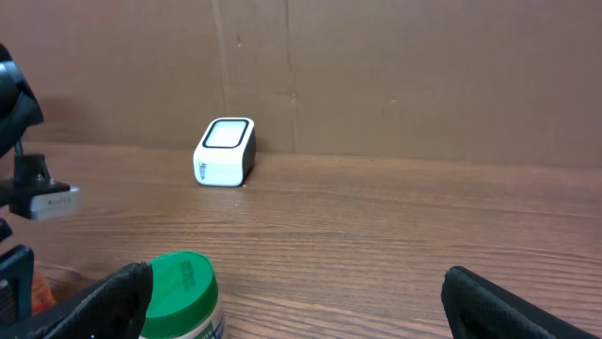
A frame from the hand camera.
In image terms, is the green-lidded jar at (184, 312) left of the end effector?
A: No
B: Yes
B: Yes
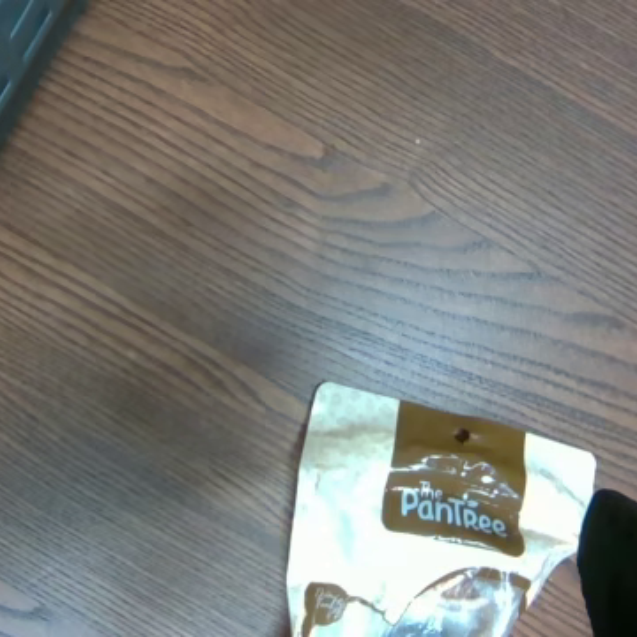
In image terms, is the beige Pantree pouch at (445, 498) left of the end effector?
A: No
B: Yes
A: No
